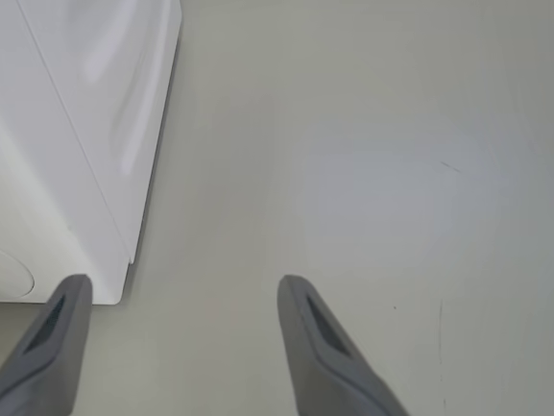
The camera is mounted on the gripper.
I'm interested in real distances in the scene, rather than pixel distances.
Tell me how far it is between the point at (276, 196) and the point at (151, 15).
It comes to 204 mm.
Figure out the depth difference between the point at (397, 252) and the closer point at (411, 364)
Looks like 51 mm.
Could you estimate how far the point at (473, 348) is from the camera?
About 345 mm from the camera.
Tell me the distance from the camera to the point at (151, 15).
That's 425 mm.
